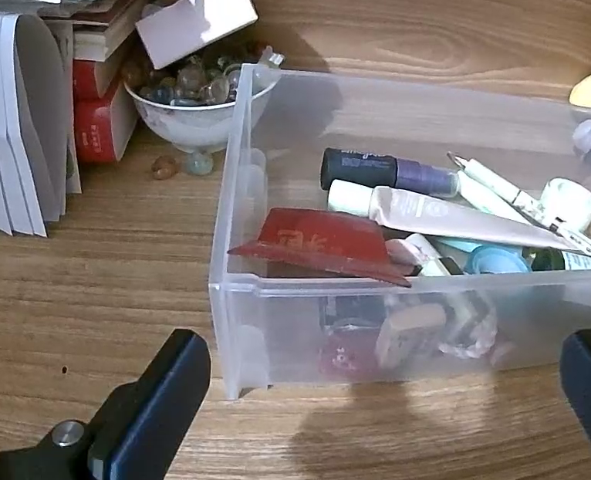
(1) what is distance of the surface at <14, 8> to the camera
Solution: 0.182 metres.
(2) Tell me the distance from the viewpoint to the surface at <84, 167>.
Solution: 0.309 metres.
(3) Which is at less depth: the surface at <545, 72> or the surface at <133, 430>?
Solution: The surface at <133, 430>.
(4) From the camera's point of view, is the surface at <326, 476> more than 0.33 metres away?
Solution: No.
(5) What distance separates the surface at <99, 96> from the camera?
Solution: 0.264 metres.
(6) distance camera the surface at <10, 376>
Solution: 0.193 metres.
